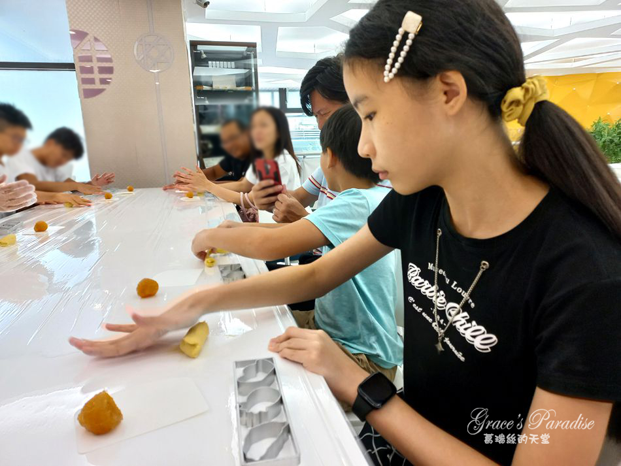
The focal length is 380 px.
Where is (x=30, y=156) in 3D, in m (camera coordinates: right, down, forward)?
(-1.12, -0.31, 1.52)

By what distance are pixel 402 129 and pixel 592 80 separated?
1152cm

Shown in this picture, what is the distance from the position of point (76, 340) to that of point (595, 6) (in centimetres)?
645

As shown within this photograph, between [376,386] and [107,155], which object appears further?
[107,155]

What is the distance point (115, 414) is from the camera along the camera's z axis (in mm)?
420

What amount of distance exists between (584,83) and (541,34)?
4785 mm

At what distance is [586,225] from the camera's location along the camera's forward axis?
1.44 ft

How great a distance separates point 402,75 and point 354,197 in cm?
47

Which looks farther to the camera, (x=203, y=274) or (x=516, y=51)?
(x=203, y=274)

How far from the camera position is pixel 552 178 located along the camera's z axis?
479 mm

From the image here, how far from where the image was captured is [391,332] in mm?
962

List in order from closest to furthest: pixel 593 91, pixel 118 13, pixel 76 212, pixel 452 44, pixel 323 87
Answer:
pixel 452 44 < pixel 323 87 < pixel 76 212 < pixel 118 13 < pixel 593 91

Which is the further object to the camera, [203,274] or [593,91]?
[593,91]

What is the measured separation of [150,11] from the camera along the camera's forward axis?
2.72m

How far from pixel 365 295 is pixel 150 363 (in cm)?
55

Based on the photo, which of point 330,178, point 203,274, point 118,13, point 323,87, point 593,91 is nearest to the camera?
point 203,274

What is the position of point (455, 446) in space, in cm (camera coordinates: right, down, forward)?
(18, 27, 48)

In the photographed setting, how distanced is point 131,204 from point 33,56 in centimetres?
287

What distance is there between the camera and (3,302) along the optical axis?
0.77 metres

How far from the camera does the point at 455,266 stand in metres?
0.57

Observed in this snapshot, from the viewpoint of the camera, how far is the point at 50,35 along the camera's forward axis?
3906 mm

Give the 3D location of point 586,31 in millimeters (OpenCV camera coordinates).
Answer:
(4044, -2965, 5555)

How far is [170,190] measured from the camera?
2463mm
